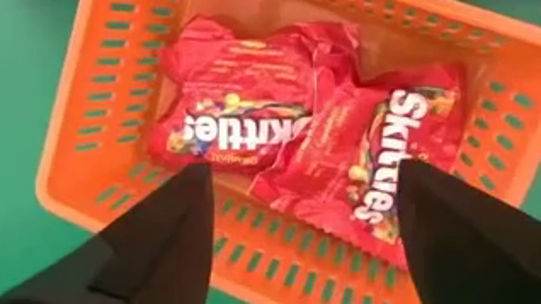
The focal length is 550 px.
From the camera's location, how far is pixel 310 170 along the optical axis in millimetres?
214

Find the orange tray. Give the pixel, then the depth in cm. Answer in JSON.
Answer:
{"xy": [116, 119], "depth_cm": 22.1}

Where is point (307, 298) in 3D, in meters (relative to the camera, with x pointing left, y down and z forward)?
(-0.012, 0.050, 0.198)

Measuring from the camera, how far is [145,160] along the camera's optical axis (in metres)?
0.24

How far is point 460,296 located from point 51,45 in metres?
0.22

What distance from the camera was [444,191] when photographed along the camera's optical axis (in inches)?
3.58

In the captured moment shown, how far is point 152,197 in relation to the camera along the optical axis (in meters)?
0.09

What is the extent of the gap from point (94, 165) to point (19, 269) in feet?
0.33

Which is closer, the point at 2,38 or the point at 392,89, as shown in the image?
the point at 392,89

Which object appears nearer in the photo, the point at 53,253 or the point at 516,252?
the point at 516,252

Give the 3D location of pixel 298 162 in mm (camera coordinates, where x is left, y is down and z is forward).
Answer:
(-11, 4, 215)

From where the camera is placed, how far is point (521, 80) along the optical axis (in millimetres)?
181

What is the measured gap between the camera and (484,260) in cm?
7.6

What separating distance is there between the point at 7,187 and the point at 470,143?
217 millimetres

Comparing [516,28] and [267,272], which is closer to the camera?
[516,28]

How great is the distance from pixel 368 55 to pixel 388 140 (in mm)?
37

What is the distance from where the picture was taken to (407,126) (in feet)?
0.66

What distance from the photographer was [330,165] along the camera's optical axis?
21.1cm
